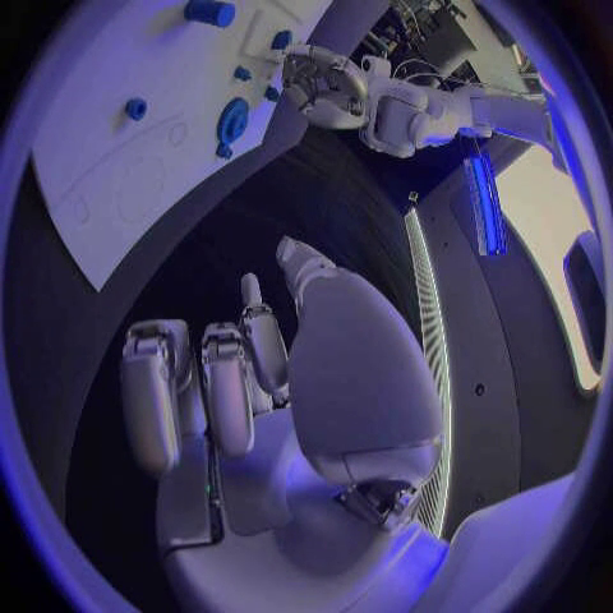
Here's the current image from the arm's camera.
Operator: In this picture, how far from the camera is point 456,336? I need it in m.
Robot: about 1.186 meters
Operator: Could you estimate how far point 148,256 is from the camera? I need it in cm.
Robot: about 20.6 centimeters
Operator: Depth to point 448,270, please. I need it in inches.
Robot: about 59.2 inches
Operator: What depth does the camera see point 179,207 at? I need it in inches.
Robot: about 8.9 inches
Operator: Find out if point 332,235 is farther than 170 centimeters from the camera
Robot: no
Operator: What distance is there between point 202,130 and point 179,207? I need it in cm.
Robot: about 11.1 centimeters
